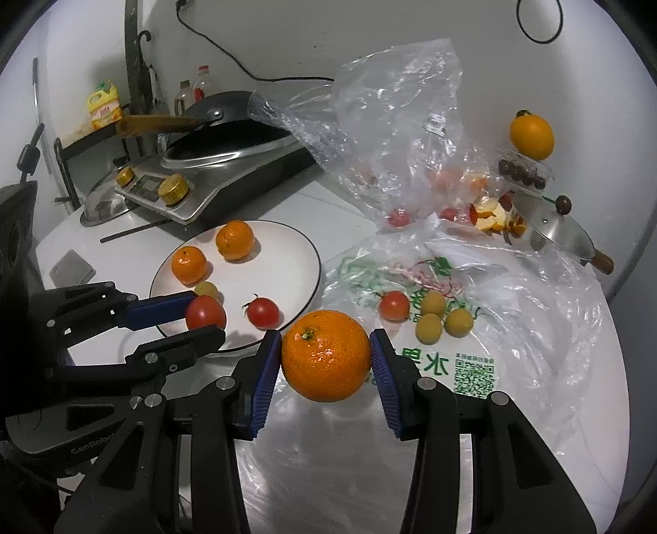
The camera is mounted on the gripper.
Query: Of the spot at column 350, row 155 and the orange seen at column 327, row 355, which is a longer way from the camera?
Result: spot at column 350, row 155
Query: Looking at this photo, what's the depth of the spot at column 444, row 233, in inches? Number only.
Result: 8.8
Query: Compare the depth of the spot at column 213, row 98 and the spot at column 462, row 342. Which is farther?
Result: spot at column 213, row 98
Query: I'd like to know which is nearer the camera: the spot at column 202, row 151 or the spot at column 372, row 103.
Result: spot at column 372, row 103
